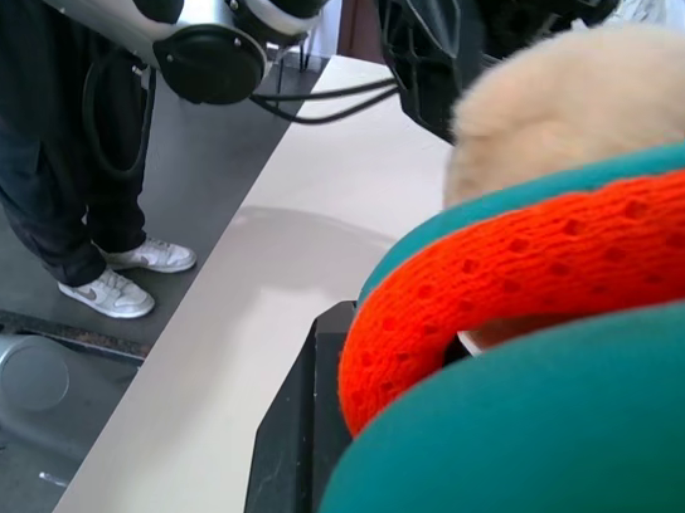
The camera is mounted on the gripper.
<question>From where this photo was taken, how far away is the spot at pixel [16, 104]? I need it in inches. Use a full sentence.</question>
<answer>Seen from the camera, the spot at pixel [16, 104] lies at a depth of 31.9 inches.</answer>
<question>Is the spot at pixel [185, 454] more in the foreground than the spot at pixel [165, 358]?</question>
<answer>Yes</answer>
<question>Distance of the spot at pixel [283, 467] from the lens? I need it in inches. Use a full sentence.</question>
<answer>From the viewpoint of this photo, the spot at pixel [283, 467] is 2.4 inches away.</answer>
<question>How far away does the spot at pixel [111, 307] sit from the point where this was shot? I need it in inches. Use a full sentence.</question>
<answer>The picture puts the spot at pixel [111, 307] at a depth of 43.0 inches.</answer>
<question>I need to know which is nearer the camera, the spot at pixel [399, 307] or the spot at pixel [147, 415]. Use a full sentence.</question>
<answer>The nearer to the camera, of the spot at pixel [399, 307] and the spot at pixel [147, 415], is the spot at pixel [399, 307].</answer>
